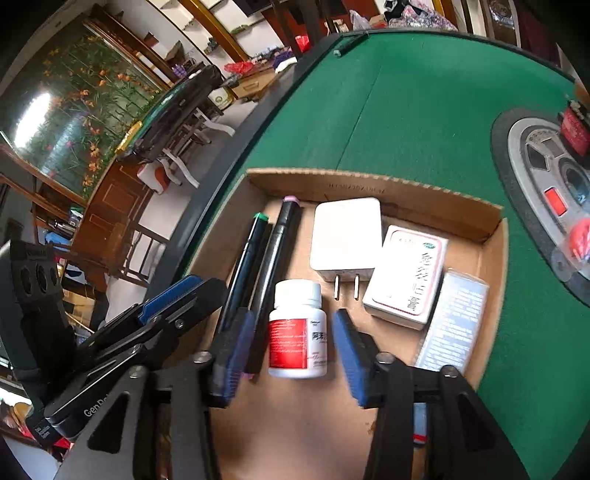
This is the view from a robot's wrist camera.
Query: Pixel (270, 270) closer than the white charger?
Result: no
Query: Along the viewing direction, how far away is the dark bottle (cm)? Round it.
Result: not in view
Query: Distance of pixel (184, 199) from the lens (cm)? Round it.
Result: 182
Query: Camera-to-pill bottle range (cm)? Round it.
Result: 11
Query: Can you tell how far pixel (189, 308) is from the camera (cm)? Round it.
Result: 11
